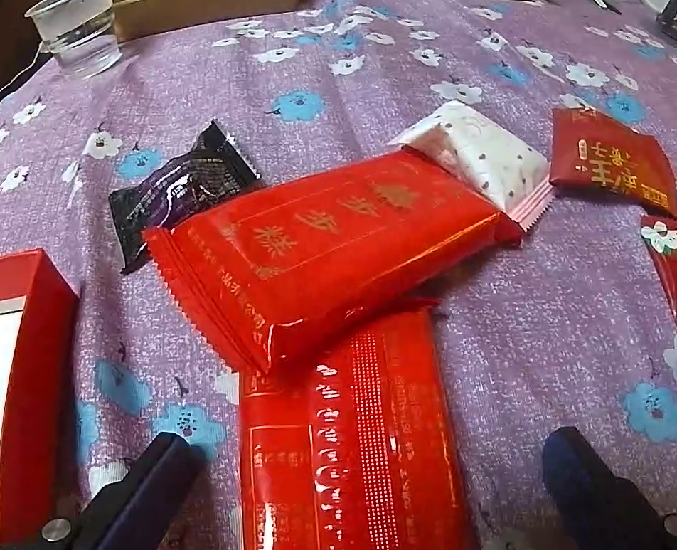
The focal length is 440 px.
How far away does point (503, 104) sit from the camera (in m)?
0.199

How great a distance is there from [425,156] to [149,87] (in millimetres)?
186

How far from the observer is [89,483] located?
9.7cm

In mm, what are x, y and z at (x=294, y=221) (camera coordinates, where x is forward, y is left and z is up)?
(124, 12, 15)

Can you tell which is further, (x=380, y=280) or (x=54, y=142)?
(x=54, y=142)

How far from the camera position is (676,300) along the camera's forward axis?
121 mm

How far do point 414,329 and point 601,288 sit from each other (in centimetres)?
7.3

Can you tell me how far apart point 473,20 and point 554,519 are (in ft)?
0.983

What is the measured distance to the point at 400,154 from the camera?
15.8 cm

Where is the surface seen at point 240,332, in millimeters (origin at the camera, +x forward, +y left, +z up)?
(102, 23, -13)

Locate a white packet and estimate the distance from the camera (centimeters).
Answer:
(479, 149), 15.3 centimeters

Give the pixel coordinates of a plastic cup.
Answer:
(77, 25)

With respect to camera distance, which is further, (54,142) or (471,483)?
(54,142)

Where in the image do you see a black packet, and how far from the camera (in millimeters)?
[180,184], 160 millimeters

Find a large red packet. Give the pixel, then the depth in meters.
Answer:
(358, 504), 0.088 meters

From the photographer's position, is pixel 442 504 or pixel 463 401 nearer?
pixel 442 504

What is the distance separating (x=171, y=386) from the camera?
123 millimetres

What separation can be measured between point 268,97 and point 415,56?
3.49 inches

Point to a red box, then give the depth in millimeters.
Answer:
(38, 341), 111 millimeters

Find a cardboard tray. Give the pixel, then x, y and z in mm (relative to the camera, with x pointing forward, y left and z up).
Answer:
(217, 4), at (300, 101, 222)

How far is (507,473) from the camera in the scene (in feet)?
0.330

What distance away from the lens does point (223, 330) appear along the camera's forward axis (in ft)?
0.334

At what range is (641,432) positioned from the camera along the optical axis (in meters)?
0.101
